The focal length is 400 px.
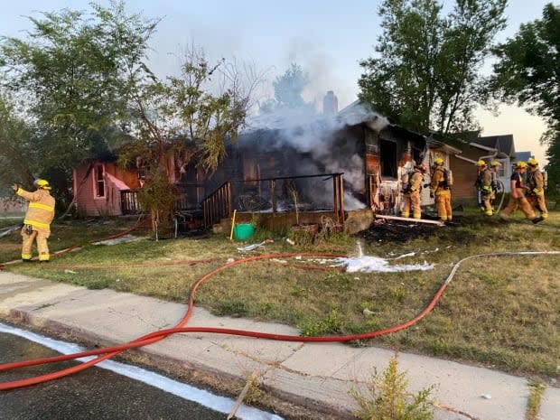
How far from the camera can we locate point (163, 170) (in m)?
10.9

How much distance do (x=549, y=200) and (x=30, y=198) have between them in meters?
21.2

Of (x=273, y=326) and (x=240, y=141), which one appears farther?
(x=240, y=141)

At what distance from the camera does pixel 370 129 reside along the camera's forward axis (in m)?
11.2

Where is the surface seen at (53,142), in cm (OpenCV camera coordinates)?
(-796, -238, 1392)

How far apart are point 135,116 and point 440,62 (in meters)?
14.1

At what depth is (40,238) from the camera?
819 cm

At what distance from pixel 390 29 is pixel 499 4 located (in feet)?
16.1

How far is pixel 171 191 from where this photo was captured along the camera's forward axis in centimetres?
1080

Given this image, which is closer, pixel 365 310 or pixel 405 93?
pixel 365 310

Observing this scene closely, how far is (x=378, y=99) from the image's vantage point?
1986 cm

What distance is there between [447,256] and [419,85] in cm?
1392

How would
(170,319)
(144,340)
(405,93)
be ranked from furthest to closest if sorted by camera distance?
(405,93) → (170,319) → (144,340)

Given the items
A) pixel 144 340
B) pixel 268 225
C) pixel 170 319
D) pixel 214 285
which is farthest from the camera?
pixel 268 225

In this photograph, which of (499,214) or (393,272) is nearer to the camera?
(393,272)

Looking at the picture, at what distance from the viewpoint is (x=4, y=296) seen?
18.0 ft

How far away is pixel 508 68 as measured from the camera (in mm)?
19109

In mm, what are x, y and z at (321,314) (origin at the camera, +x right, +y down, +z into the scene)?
(419, 1068, 4035)

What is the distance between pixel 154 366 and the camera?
3.28 m

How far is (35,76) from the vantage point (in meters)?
11.6

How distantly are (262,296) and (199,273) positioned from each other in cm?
179

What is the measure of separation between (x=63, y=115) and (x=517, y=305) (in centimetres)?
1061

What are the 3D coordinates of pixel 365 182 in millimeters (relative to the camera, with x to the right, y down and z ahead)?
(2351, -771, 10898)
